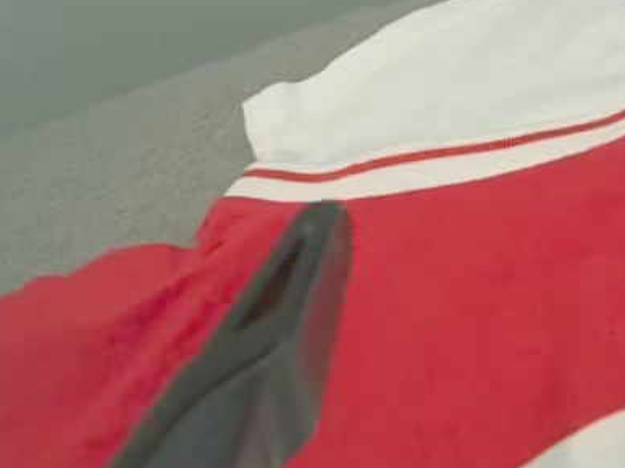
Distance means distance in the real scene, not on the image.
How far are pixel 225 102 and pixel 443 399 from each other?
0.182m

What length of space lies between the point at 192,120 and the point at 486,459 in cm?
20.5

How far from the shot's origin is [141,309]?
0.244m

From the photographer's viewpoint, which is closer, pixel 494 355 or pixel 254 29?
pixel 494 355

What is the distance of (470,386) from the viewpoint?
7.23 inches

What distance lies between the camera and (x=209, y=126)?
1.057 ft

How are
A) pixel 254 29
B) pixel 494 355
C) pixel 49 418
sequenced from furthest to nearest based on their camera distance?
pixel 254 29 → pixel 49 418 → pixel 494 355

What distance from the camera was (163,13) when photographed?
2.243 ft

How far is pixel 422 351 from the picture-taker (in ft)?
0.643

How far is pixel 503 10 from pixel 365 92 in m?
0.056

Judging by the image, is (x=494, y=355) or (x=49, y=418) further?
(x=49, y=418)

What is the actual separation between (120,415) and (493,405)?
107 millimetres

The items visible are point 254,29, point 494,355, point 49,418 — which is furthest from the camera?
point 254,29

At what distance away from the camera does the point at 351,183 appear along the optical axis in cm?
24.3

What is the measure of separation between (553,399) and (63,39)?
64.5cm

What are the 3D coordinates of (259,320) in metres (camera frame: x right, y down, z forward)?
(-0.005, 0.009, 0.092)

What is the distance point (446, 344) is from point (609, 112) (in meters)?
0.077

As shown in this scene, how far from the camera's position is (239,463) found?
80 mm

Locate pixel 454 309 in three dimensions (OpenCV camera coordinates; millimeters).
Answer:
(35, 19, 197)

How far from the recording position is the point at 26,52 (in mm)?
737

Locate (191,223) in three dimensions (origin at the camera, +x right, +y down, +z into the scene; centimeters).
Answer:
(-3.9, -0.4, 28.1)

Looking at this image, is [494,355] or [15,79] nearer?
[494,355]

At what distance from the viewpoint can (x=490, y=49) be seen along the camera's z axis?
0.834 feet
